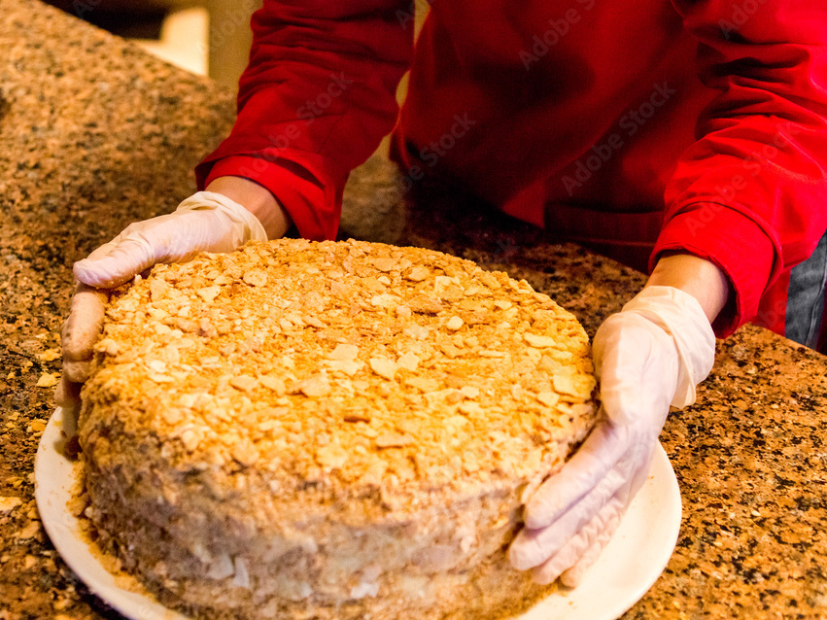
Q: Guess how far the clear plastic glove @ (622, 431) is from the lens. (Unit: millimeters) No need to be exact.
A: Estimated at 614 millimetres.
